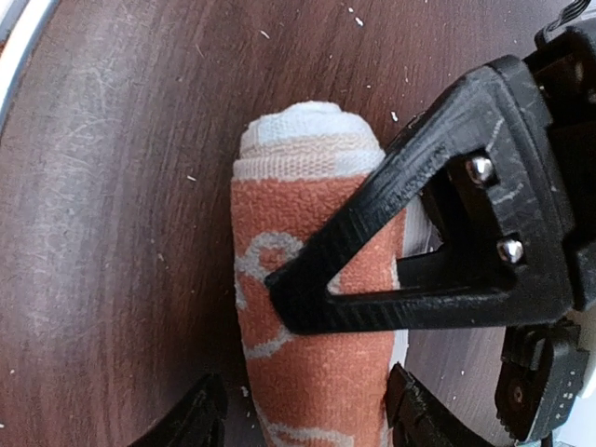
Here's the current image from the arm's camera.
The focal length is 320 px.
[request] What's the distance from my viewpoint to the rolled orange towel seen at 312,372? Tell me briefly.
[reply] The rolled orange towel seen at 312,372 is at a depth of 8.0 cm.
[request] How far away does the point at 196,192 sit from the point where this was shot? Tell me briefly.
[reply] Seen from the camera, the point at 196,192 lies at a depth of 10.5 cm.
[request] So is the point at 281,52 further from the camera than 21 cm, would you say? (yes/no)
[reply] no
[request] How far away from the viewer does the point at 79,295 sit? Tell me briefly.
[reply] The point at 79,295 appears at a camera distance of 8.8 cm.
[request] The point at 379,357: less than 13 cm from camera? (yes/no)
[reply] yes
